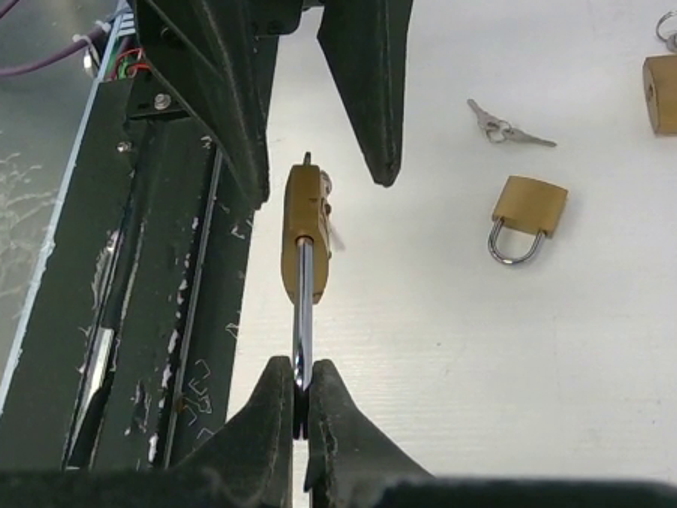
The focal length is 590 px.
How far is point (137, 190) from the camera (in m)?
0.457
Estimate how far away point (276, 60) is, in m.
0.484
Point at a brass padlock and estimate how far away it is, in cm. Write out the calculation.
Location: (530, 205)
Opposite edges: (507, 265), (539, 180)
Size in the image = sqrt((539 - 507)^2 + (265 - 180)^2) = 91 px
True size ≈ 5.6 cm
Depth = focal length * true size / size in the image = 590 * 5.6 / 91 = 36.3 cm
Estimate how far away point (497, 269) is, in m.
0.357
